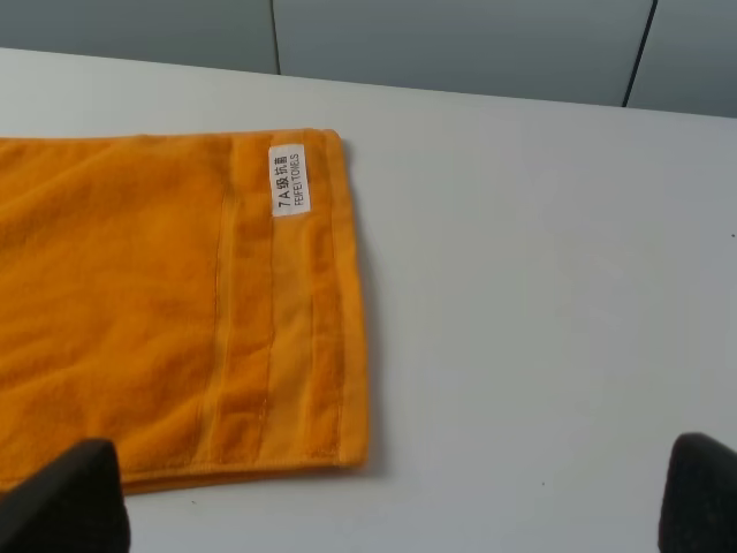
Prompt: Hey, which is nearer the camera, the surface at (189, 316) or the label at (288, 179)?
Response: The surface at (189, 316)

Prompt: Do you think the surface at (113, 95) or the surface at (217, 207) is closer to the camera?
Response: The surface at (217, 207)

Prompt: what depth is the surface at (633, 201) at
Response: 52 centimeters

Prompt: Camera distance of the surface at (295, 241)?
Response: 48 centimeters

